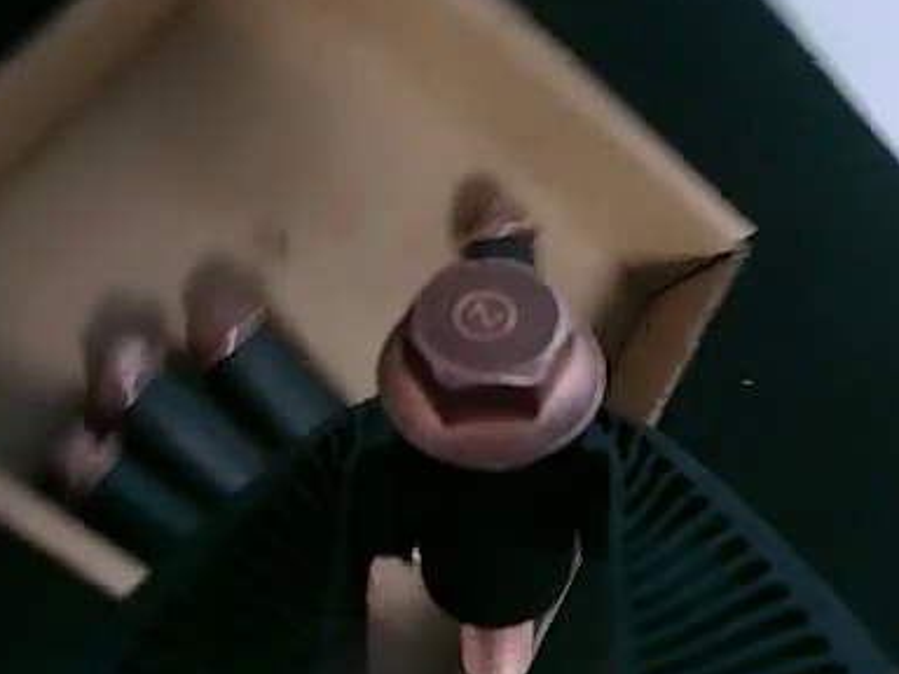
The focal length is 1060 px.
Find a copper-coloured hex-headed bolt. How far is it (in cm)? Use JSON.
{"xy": [490, 366], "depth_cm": 9.6}
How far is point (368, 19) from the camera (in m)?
0.28
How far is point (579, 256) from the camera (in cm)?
30.0
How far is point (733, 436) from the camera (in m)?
0.31
